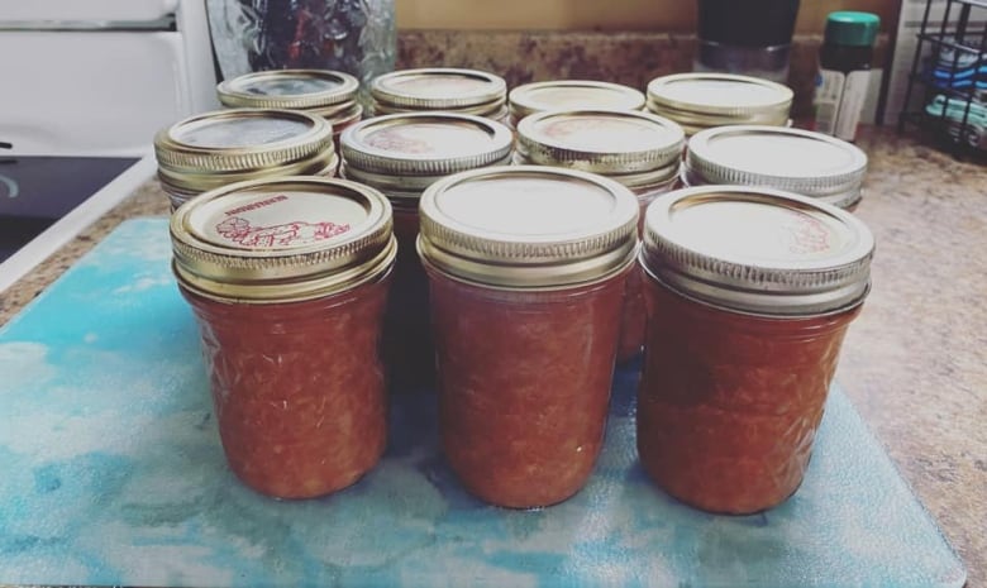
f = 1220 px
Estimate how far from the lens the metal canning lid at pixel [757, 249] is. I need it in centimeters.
40.6 centimeters, roughly.
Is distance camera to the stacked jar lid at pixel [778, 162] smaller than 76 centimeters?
Yes.
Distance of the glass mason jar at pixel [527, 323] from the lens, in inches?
It's 15.8 inches away.
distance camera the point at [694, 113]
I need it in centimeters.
It's 52.7 centimeters away.
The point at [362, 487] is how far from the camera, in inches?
Around 17.3 inches.
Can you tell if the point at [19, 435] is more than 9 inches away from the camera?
Yes.
